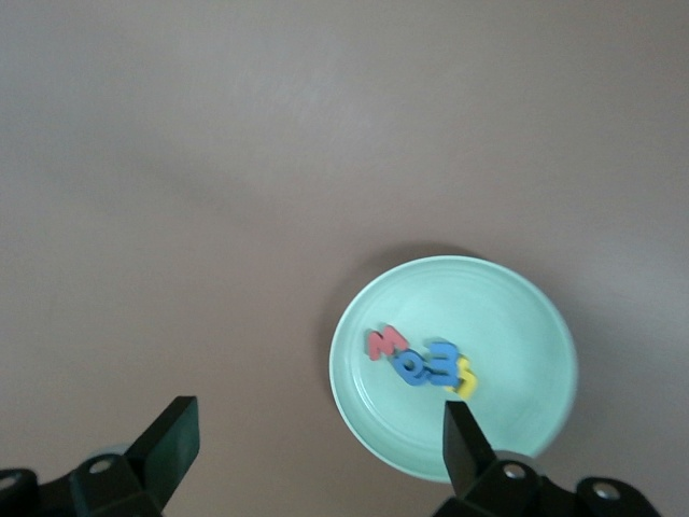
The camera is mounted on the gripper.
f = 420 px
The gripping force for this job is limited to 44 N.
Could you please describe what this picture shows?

The picture shows a round, pale green plate holding a few small, colourful letter- or number-shaped pieces on a plain greyish-brown surface, with two dark gripper fingers at the bottom edge.

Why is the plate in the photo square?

The plate is not square; it is round.

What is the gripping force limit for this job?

The gripping force limit is 44 N.

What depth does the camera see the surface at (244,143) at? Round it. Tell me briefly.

From the viewpoint of this photo, the surface at (244,143) is 14 in away.

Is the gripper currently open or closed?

The gripper is open.

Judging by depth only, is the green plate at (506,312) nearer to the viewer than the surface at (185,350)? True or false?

True.

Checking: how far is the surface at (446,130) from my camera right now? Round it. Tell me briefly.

The distance from the camera to the surface at (446,130) is 13 in.

